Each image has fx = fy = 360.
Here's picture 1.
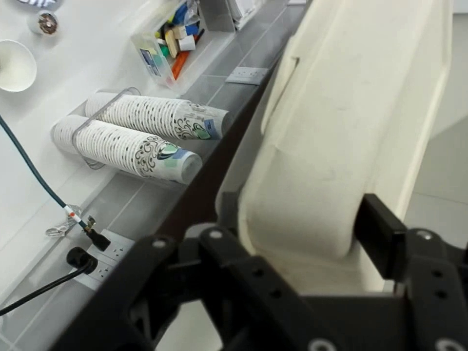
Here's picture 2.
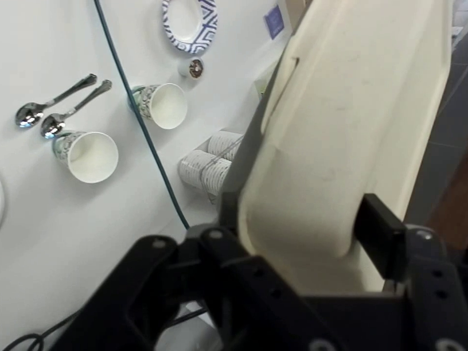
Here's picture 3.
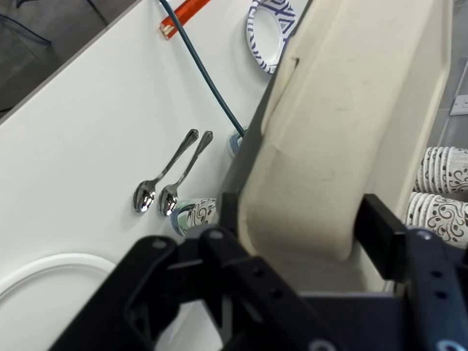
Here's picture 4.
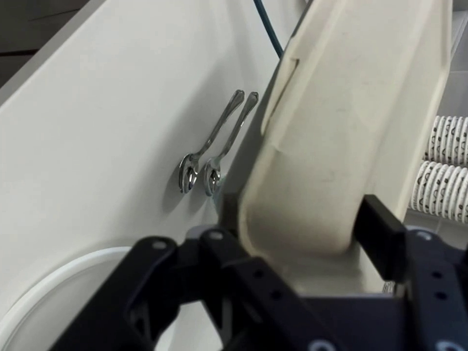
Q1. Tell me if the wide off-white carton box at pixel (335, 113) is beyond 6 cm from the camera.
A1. yes

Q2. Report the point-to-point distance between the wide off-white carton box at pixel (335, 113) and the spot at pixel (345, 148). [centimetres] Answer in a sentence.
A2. In the real scene, the wide off-white carton box at pixel (335, 113) and the spot at pixel (345, 148) are separated by 1.6 cm, point to point.

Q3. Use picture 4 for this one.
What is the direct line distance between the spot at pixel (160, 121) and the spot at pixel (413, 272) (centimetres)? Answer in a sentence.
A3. The segment joining the spot at pixel (160, 121) and the spot at pixel (413, 272) has a length of 33.3 cm.

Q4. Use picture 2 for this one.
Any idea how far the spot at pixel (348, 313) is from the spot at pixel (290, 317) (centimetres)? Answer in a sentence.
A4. The spot at pixel (290, 317) lies at a distance from the spot at pixel (348, 313) of about 2.1 cm.

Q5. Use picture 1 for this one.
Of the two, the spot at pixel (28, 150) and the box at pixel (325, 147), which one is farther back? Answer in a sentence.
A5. Of the spot at pixel (28, 150) and the box at pixel (325, 147), the more remote from the camera is the spot at pixel (28, 150).

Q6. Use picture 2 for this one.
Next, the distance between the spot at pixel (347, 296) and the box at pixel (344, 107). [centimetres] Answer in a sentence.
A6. From the spot at pixel (347, 296) to the box at pixel (344, 107) it is 8.9 cm.

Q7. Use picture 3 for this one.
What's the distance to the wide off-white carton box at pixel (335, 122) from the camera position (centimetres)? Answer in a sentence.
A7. The camera is separated from the wide off-white carton box at pixel (335, 122) by 15.4 cm.

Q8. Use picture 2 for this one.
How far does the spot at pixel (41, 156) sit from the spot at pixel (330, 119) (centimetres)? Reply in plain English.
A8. Straight-line distance, the spot at pixel (330, 119) to the spot at pixel (41, 156): 63.2 cm.

